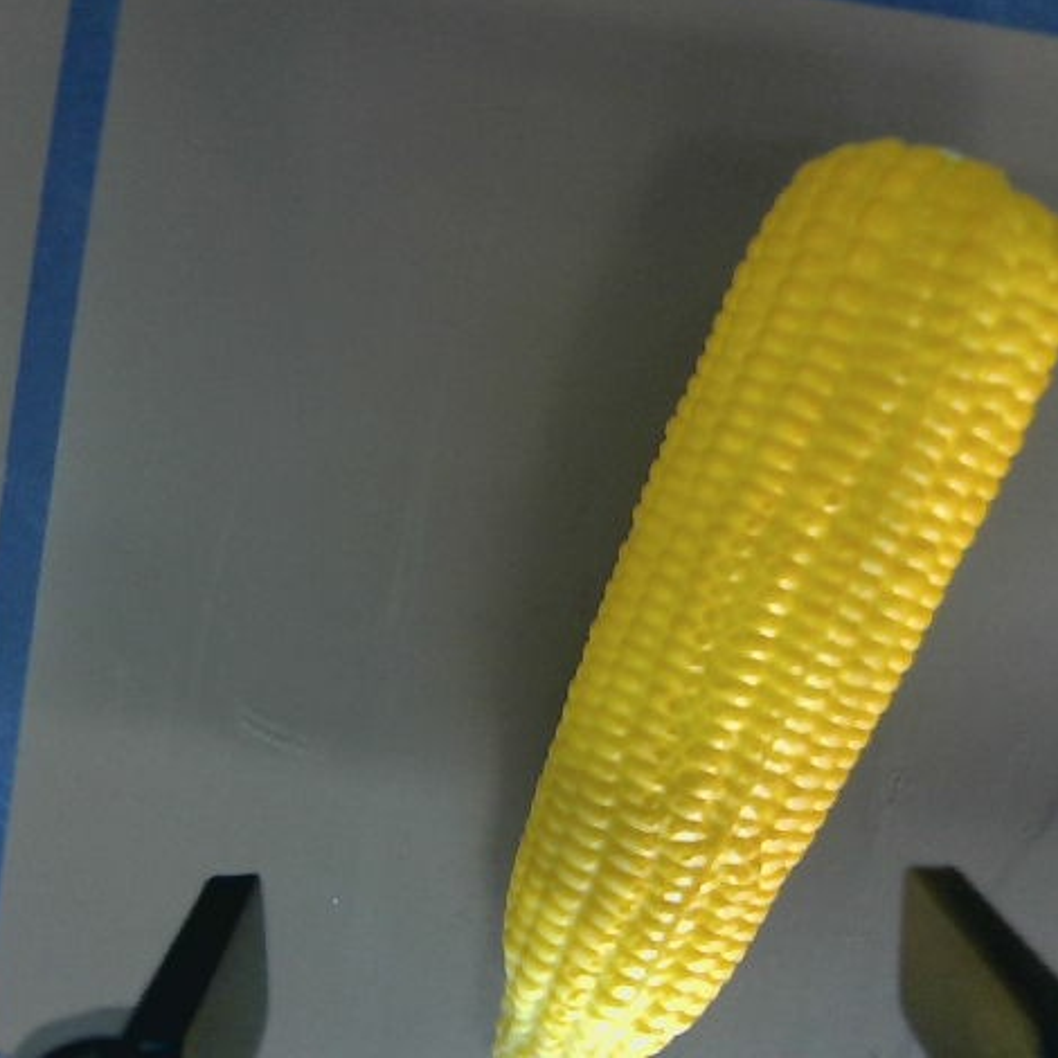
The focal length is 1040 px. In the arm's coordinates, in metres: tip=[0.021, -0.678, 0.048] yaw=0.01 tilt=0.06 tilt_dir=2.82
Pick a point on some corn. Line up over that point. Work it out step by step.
Corn: at (854, 415)
Going straight down, the gripper lands at: (572, 872)
Gap right in the image ≈ 0.041 m
Gap up in the image ≈ 0.074 m
Image right, in the arm's axes = (cos(yaw), sin(yaw)) = (cos(0.01), sin(0.01)) = (1.000, 0.010)
Image up, in the arm's axes = (-sin(yaw), cos(yaw)) = (-0.010, 1.000)
Move = gap right · image right + gap up · image up = 0.041 · (1.000, 0.010) + 0.074 · (-0.010, 1.000) = (0.040, 0.074) m
New position = tip + move = (0.021, -0.678) + (0.040, 0.074) = (0.061, -0.604) m
Distance to move = √(0.040² + 0.074²) = 0.084 m
Lined up already (within 0.02 m)? 0.084 ≥ 0.02, so no
